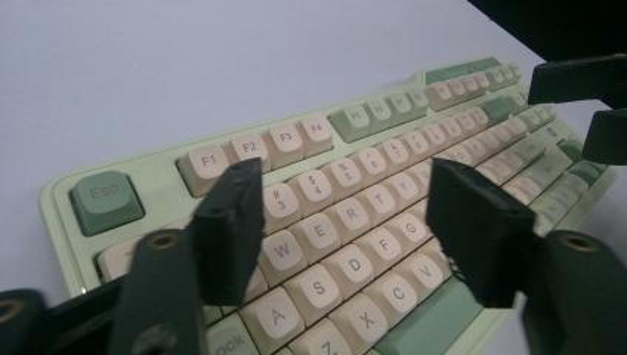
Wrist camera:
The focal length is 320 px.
[request] From the camera's point of view, which is nearer: the spot at pixel <104, 224> or the spot at pixel <524, 73>?
[reply] It's the spot at pixel <104, 224>.
[request] Depth of the spot at pixel <360, 122> from the viewer? Round it.
[reply] That's 17 cm.
[request] How far away does the spot at pixel <261, 132> sit from the point where this was shot? Round it.
[reply] It's 15 cm away.
[request] If you stretched a string from the spot at pixel <360, 122> straight to the spot at pixel <104, 224>, how long would it be? Round it.
[reply] Somewhere around 13 cm.
[request] Tell me how far into the scene the spot at pixel <342, 215> sits, measured from the camera. Round it.
[reply] Around 14 cm.
[request] From the camera's point of view, is the spot at pixel <451, 333> or the spot at pixel <65, 249> farther away?
[reply] The more distant is the spot at pixel <451, 333>.
